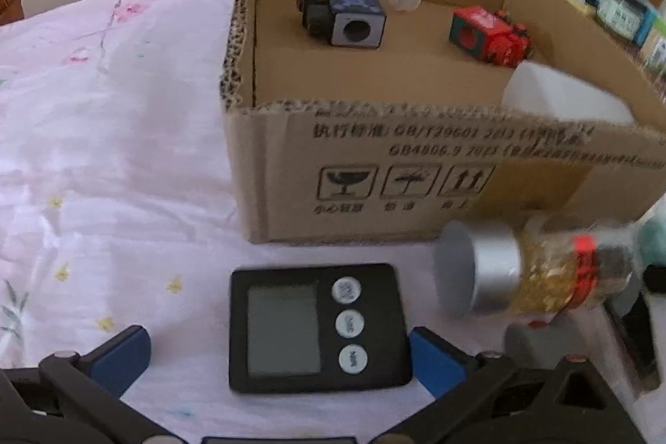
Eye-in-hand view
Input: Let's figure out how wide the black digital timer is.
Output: 6.6 cm
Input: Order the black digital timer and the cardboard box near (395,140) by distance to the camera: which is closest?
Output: the cardboard box
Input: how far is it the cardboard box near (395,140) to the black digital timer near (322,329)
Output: 7.2 cm
